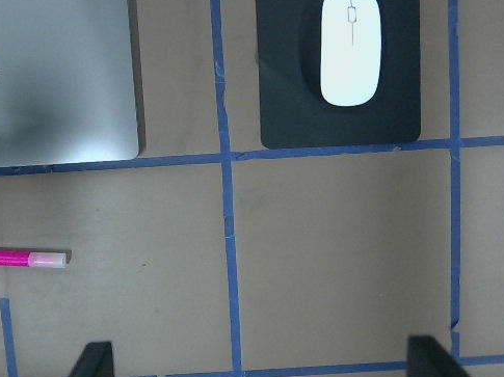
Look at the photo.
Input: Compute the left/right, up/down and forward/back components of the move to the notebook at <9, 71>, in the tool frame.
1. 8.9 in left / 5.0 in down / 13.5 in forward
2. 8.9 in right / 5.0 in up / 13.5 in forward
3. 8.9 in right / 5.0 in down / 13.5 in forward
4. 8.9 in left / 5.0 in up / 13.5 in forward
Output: 4.
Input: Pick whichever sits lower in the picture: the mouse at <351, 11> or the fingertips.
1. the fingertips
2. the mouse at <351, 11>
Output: 1.
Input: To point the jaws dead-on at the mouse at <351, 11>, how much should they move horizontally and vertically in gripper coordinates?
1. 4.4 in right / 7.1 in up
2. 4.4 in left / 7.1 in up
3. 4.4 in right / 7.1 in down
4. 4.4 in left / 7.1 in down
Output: 1.
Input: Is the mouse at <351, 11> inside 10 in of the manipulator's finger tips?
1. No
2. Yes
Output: 1.
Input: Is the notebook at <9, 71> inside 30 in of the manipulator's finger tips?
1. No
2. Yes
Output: 2.
